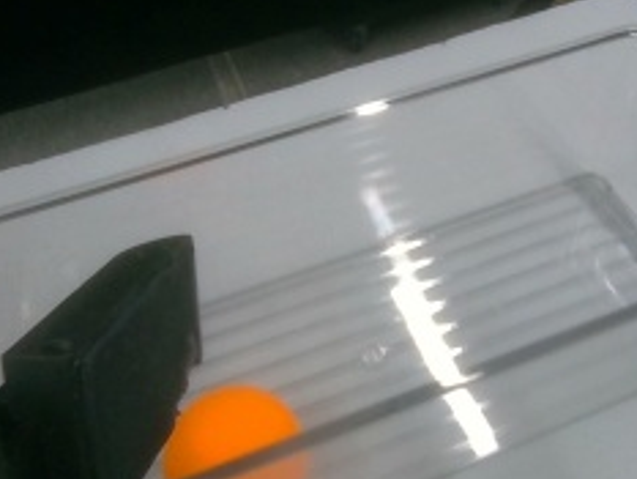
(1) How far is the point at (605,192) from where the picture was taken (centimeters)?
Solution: 24.5
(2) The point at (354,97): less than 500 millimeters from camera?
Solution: Yes.
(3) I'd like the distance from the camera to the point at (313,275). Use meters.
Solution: 0.239
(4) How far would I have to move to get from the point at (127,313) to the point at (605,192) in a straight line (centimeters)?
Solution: 22.7
